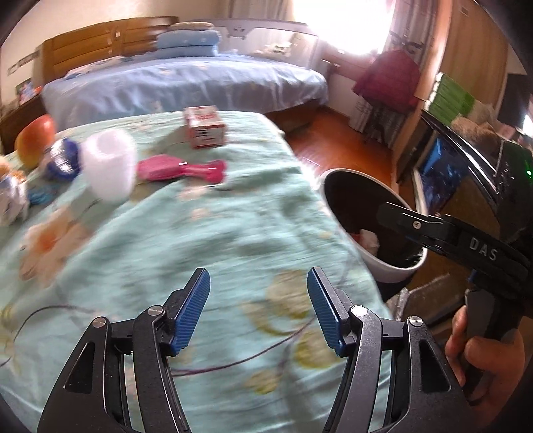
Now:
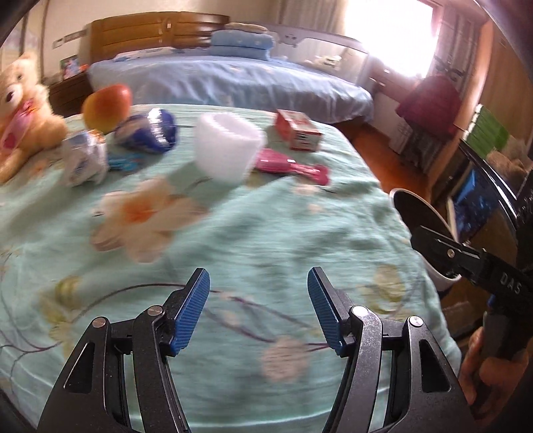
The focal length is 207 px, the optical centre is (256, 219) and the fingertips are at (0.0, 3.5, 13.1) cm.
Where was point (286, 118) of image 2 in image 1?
[190, 115]
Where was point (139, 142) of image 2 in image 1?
[52, 173]
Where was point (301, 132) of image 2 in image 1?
[200, 128]
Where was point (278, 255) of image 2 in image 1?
[143, 274]
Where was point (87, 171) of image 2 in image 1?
[13, 211]
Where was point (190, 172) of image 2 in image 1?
[87, 195]
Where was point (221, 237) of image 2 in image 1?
[96, 260]
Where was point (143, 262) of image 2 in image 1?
[45, 287]
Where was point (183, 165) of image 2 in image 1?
[84, 189]
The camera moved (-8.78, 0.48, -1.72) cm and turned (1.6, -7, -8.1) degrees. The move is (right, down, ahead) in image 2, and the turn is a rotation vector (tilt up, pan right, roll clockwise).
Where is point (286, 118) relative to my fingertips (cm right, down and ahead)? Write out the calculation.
Same point in image 1: (190, 115)
Lens distortion: too large to triangulate
Estimated depth ~ 28.9 cm
Right of the camera ~ 4.7 cm
Down from the camera ~ -15.6 cm
Offset = (right, down, depth) - fingertips = (4.7, -15.6, 28.9) - (0.0, 3.5, 13.1) = (4.7, -19.1, 15.8) cm
Would closing now pinch that exact spot? no
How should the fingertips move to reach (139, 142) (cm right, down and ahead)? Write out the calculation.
Same point in image 1: (52, 173)
Lens distortion: too large to triangulate
Estimated depth ~ 20.8 cm
Right of the camera ~ -14.2 cm
Down from the camera ~ -9.3 cm
Offset = (right, down, depth) - fingertips = (-14.2, -9.3, 20.8) - (0.0, 3.5, 13.1) = (-14.2, -12.8, 7.7) cm
Would closing now pinch that exact spot? no
